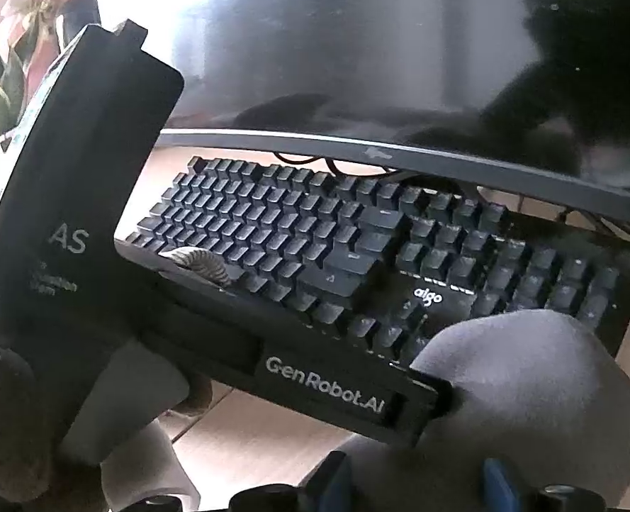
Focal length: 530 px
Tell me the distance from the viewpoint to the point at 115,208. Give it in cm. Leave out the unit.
12.7
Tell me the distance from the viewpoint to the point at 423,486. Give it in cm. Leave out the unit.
12.4
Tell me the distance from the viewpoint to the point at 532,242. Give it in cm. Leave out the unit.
28.9
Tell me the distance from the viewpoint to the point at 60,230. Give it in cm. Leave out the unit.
11.9
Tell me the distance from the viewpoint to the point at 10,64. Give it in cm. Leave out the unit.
84.3
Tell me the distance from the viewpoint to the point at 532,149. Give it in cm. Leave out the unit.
25.3
